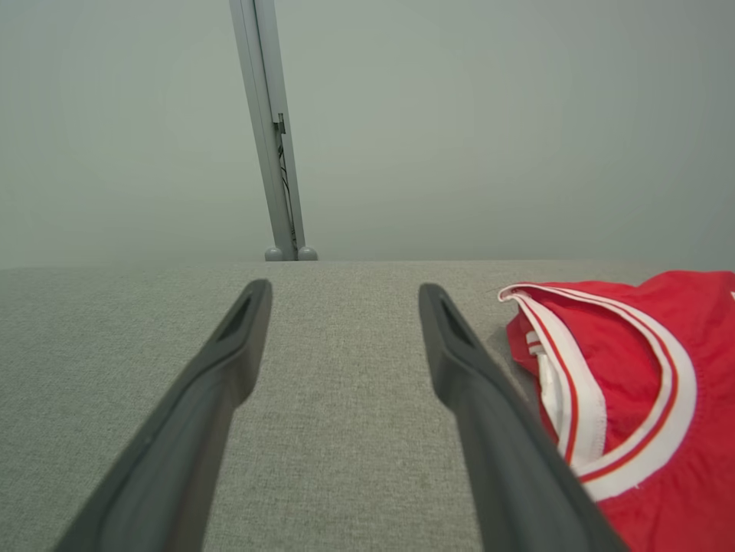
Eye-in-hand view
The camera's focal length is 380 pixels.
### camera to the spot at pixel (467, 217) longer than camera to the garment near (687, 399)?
yes

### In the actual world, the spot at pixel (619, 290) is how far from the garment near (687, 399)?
about 9.1 centimetres

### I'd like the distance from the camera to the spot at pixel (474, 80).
about 58.5 centimetres

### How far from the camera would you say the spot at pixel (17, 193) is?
about 73.5 centimetres

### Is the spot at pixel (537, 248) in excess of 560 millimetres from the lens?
yes

